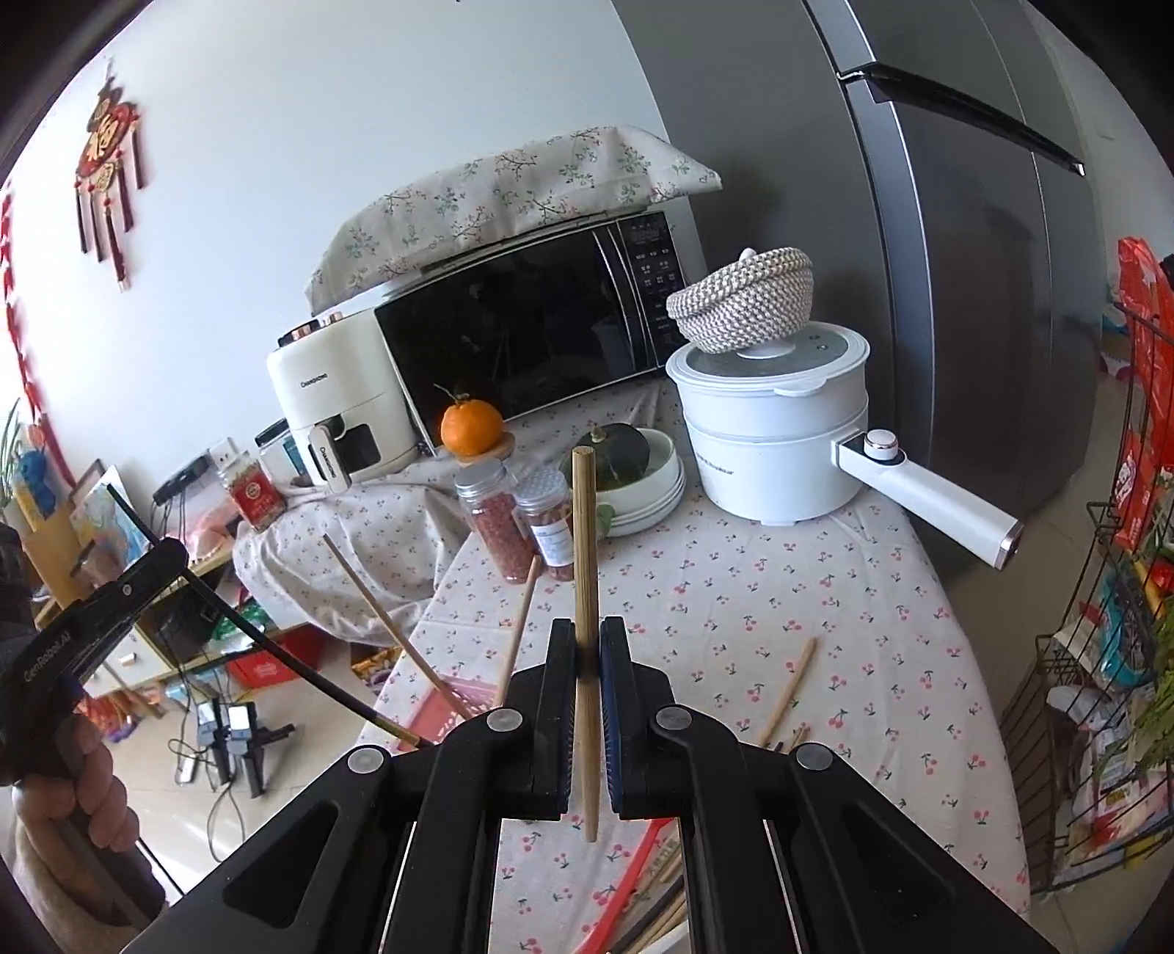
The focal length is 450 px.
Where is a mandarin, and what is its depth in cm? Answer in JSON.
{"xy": [472, 428], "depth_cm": 54.6}
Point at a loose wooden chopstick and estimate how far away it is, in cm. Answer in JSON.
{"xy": [789, 687], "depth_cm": 32.3}
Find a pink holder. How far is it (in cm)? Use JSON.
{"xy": [441, 709], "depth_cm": 30.9}
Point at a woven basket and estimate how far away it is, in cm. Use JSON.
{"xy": [745, 298], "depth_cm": 38.4}
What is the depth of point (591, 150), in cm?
46.7
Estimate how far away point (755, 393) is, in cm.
38.8
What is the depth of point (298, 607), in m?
0.723
